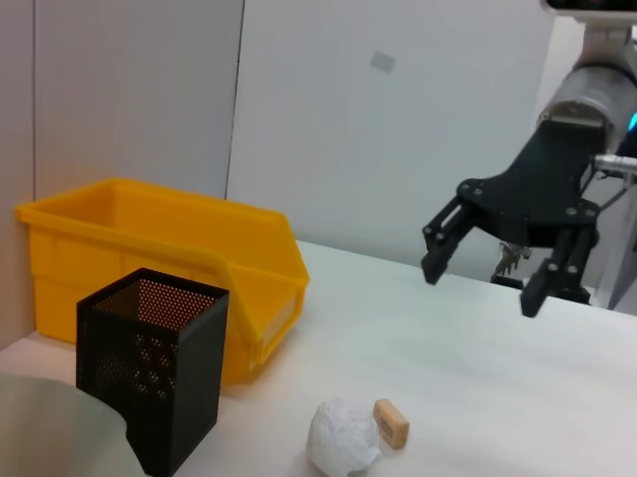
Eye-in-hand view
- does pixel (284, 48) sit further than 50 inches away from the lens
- no
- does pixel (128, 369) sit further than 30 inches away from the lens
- no
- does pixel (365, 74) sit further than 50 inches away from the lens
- no
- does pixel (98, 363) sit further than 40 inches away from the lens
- no
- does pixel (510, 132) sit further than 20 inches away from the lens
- yes
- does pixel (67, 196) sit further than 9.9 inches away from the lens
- yes
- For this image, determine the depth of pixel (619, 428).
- 21.0 inches
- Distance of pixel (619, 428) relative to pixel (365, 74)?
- 20.7 inches
